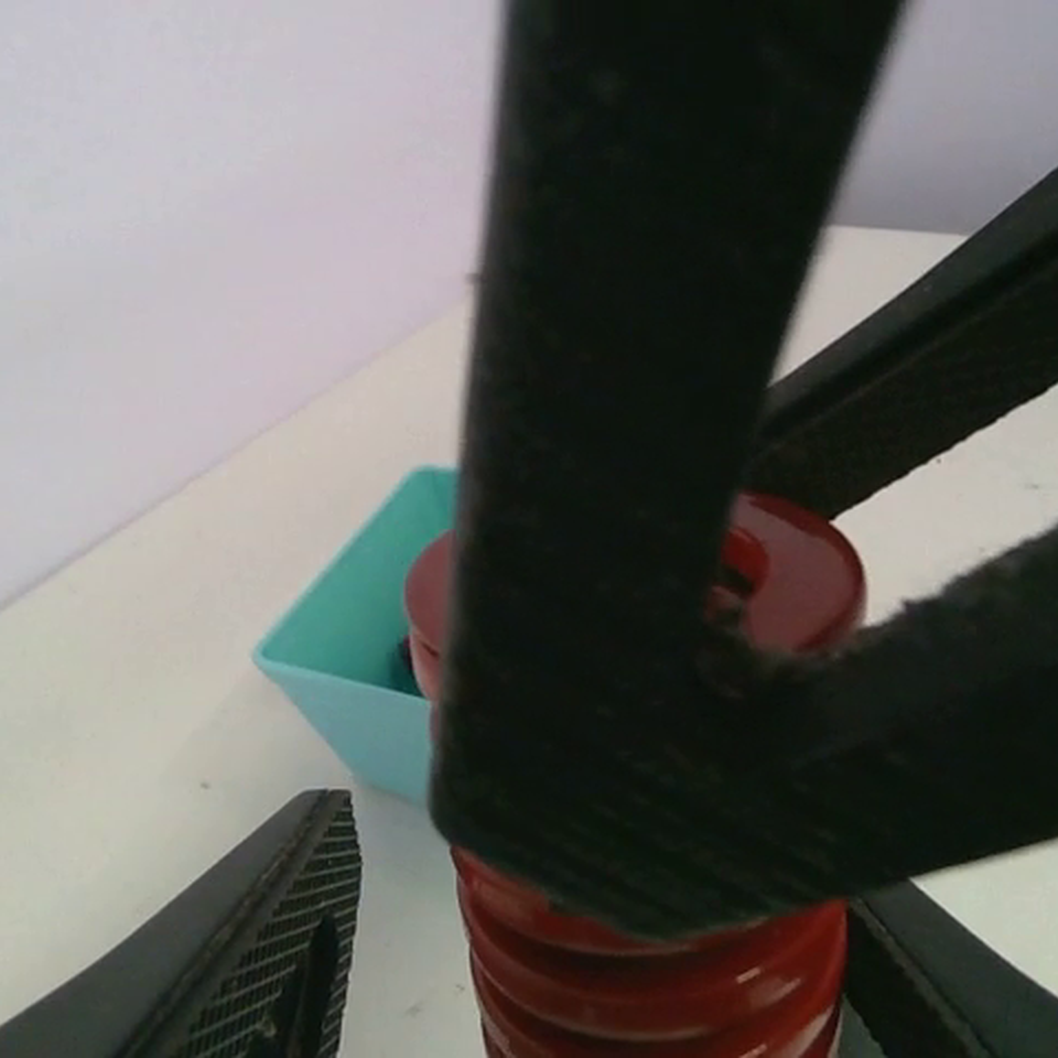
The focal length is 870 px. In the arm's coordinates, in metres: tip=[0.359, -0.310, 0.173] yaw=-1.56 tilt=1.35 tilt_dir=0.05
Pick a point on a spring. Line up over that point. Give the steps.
Spring: pixel (646, 981)
Spot straight below the gripper: below the picture
Offset right in the picture ≈ 0.011 m
Offset up in the picture ≈ -0.022 m, ignoring height (the point only appears above the landing spot because of the viewpoint)
Picture right, in the arm's axes = (cos(yaw), sin(yaw)) = (cos(-1.56), sin(-1.56)) = (0.011, -1.000)
Picture up, in the arm's axes = (-sin(yaw), cos(yaw)) = (1.000, 0.011)
Move = offset right × picture right + offset up × picture up = 0.011 × (0.011, -1.000) + (-0.022) × (1.000, 0.011) = (-0.022, -0.011) m
New position = tip + move = (0.359, -0.310) + (-0.022, -0.011) = (0.337, -0.321) m
Distance to move = √((-0.022)² + (-0.011)²) = 0.025 m
Lined up before moving (within 0.02 m)? 0.025 ≥ 0.02, so no
